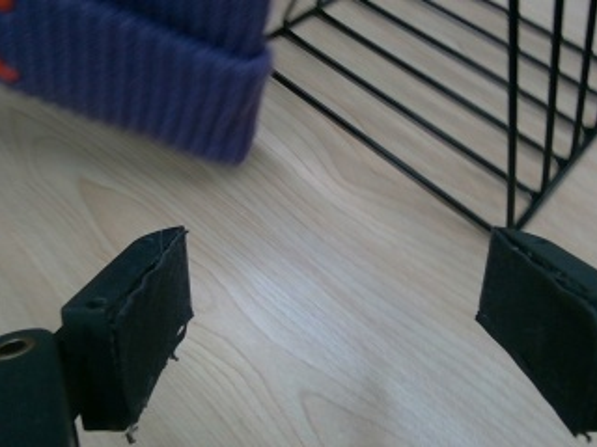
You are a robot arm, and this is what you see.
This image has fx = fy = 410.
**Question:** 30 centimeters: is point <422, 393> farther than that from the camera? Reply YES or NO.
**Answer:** NO

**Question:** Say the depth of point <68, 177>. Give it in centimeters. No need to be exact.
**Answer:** Around 21 centimeters

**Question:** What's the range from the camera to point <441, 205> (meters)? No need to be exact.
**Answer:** Around 0.20 meters

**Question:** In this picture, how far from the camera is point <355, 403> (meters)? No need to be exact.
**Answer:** Around 0.16 meters

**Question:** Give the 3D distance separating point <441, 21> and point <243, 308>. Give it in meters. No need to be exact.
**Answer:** Around 0.23 meters

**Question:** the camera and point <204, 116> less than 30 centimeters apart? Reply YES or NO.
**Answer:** YES

